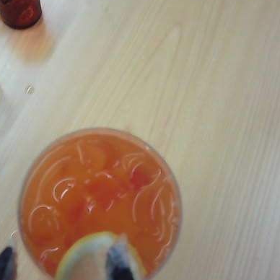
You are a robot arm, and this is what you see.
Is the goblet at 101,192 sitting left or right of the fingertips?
Pretty sure it's right.
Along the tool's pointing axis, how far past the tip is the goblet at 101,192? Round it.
5 centimetres more.
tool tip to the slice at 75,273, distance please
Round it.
1 centimetre in a straight line.
